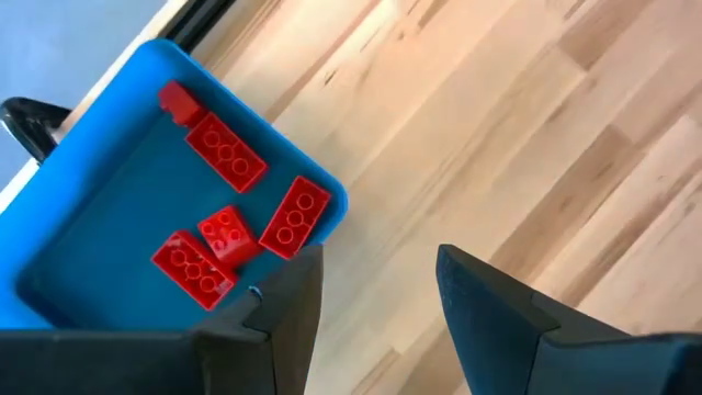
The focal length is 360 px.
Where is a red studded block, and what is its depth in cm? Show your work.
Position in the image: (183, 258)
Opposite edges: (166, 242), (224, 295)
Size in pixels = √((224 - 166)² + (295 - 242)²) = 79 px
Physical size ≈ 6.5 cm
Distance from the camera = focal length × physical size / size in pixels = 360 × 6.5 / 79 = 29.6 cm
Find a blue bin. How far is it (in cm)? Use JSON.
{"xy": [123, 188], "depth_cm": 31.1}
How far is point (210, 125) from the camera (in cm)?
29.1
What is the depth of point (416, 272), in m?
0.316
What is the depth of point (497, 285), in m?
0.078
